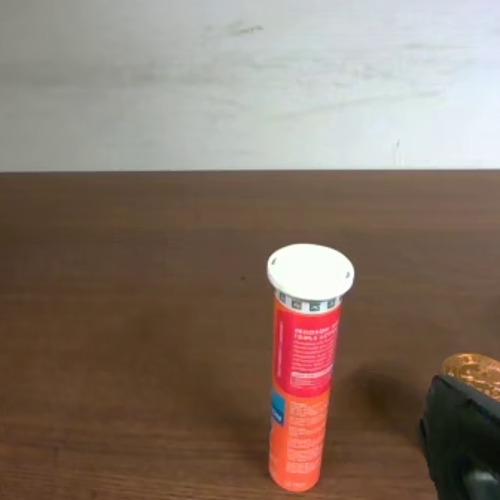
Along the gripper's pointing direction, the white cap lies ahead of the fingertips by 92 mm.
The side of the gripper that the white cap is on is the right.
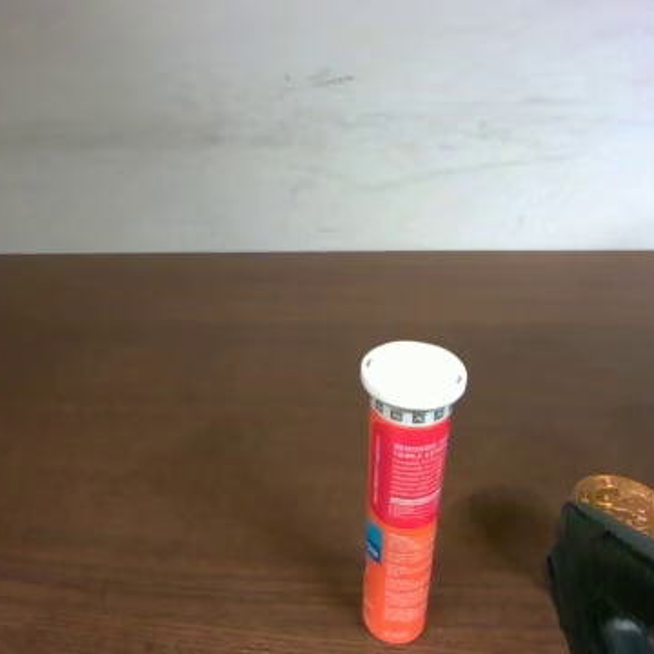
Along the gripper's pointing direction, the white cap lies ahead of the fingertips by 93 mm.
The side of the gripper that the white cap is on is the right.
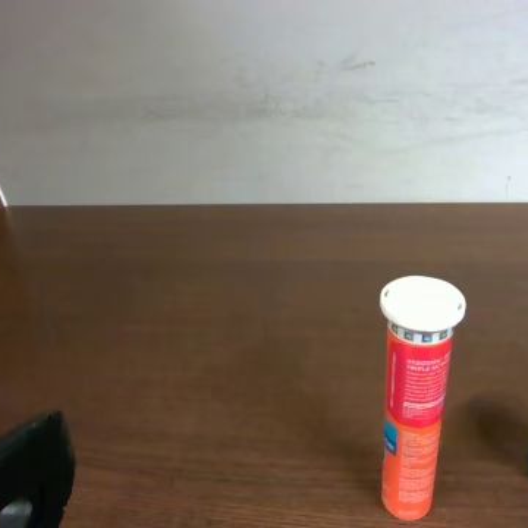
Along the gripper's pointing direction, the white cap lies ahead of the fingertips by 89 mm.
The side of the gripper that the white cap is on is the right.
